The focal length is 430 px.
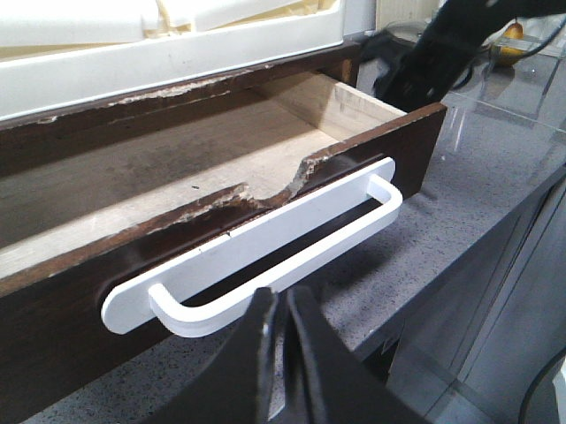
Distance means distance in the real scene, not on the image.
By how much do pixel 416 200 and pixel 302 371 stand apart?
0.492m

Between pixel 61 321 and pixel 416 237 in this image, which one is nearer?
pixel 61 321

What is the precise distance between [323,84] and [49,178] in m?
0.241

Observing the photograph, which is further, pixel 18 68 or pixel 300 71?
pixel 300 71

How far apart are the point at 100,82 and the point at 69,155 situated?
0.421ft

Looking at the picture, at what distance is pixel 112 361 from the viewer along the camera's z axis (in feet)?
0.709

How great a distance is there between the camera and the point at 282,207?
0.248 m

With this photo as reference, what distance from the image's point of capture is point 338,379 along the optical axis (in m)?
0.068

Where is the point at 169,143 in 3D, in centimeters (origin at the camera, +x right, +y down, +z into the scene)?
(-10.1, -4.3, 38.2)

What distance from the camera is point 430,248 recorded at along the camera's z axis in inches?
18.58

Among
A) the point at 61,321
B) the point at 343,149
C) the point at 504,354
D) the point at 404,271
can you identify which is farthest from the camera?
the point at 504,354

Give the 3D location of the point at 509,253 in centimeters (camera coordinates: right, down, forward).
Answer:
(37.4, 10.2, 72.3)

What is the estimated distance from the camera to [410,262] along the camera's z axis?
1.484 ft

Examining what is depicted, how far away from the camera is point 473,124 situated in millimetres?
729

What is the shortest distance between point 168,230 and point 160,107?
0.109m

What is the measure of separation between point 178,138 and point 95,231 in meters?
0.131

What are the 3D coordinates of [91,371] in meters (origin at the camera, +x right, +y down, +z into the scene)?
(-0.092, 0.086, 0.210)

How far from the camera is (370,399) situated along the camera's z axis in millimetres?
63

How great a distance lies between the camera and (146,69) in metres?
0.267

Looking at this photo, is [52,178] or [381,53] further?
[381,53]

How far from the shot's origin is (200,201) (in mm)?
212

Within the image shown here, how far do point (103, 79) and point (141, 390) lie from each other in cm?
22.1

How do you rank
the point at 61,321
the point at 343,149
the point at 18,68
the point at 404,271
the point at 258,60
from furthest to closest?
the point at 404,271
the point at 258,60
the point at 343,149
the point at 18,68
the point at 61,321
